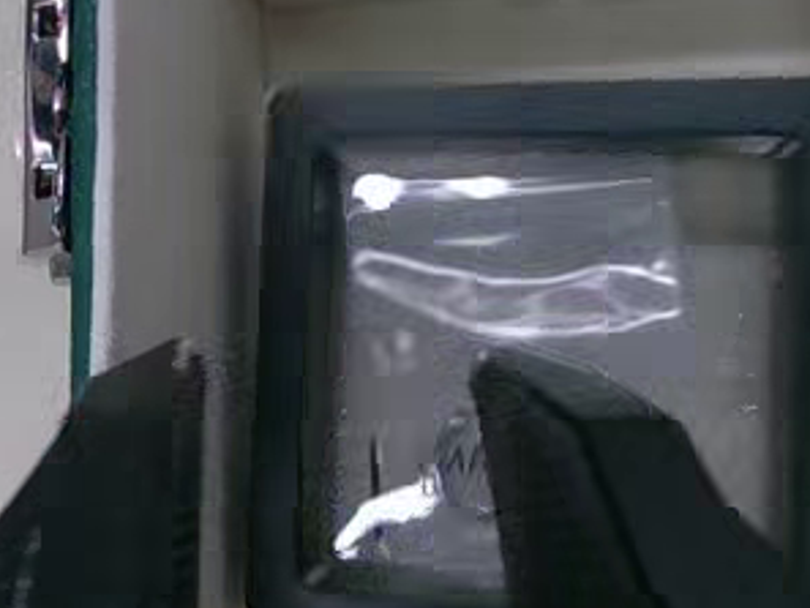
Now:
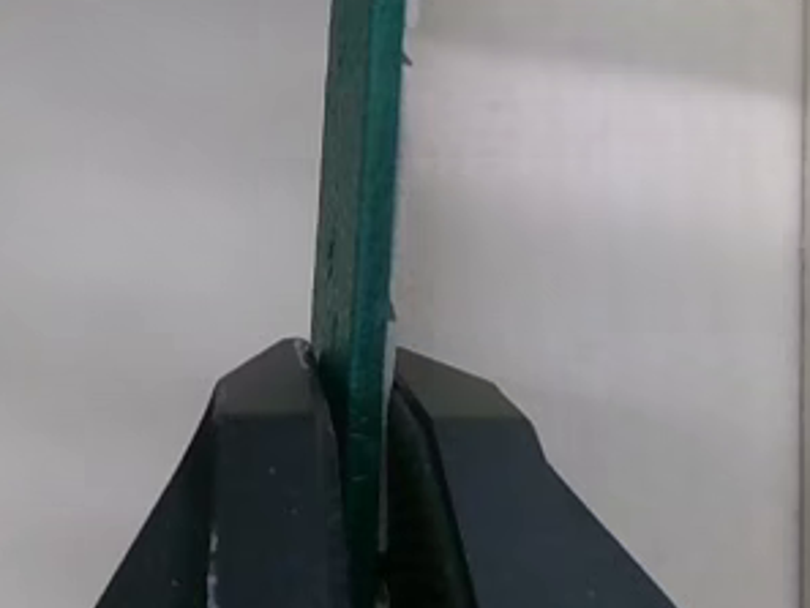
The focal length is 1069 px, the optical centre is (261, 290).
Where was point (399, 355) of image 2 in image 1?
on the gripper
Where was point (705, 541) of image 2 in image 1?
out of view
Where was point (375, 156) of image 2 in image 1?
moved
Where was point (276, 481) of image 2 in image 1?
on the gripper
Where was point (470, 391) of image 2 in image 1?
on the gripper
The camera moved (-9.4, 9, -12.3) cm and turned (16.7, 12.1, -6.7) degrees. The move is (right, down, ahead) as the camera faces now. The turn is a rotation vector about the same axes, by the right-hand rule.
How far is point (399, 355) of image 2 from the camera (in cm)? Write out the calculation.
Same point in image 1: it moves with the camera, so can't triangulate
Depth ~ 8.8 cm
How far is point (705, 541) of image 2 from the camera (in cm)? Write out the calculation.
Same point in image 1: out of view, so can't triangulate
Depth ~ 11.3 cm
